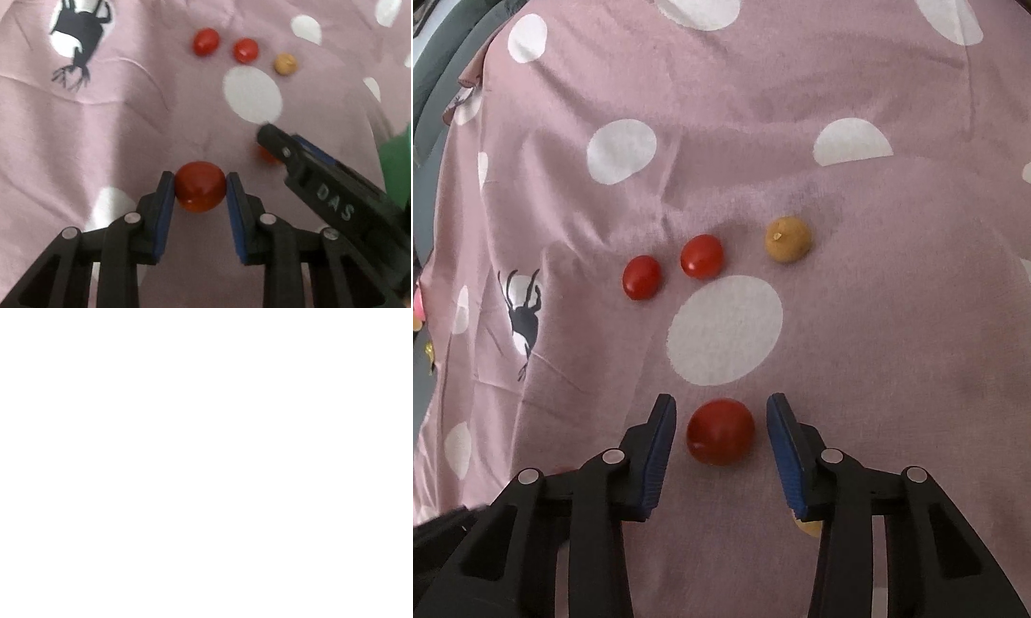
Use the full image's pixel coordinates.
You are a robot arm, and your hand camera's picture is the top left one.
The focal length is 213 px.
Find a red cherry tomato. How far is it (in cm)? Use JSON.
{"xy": [200, 191], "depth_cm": 11.0}
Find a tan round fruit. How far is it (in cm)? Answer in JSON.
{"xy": [286, 63], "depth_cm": 22.1}
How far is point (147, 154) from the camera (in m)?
0.133
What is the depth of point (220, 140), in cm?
17.2
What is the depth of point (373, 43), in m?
0.284
